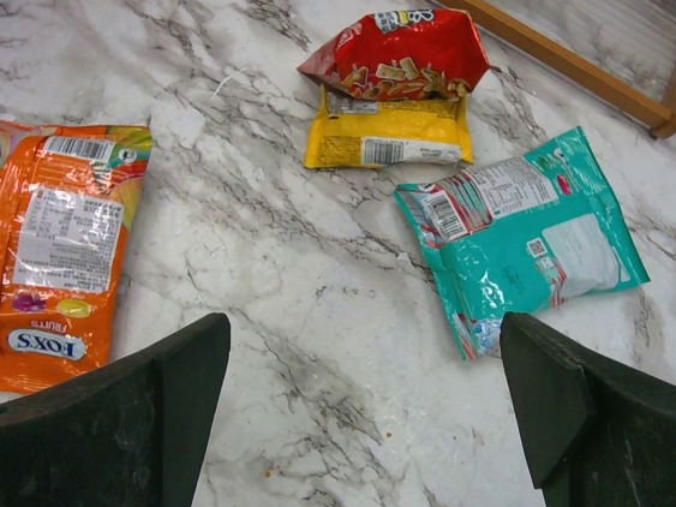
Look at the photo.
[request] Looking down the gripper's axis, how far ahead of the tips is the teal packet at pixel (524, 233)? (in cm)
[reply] 14.6 centimeters
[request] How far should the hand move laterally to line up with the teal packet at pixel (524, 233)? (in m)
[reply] right 0.106 meters
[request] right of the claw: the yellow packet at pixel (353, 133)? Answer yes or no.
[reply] no
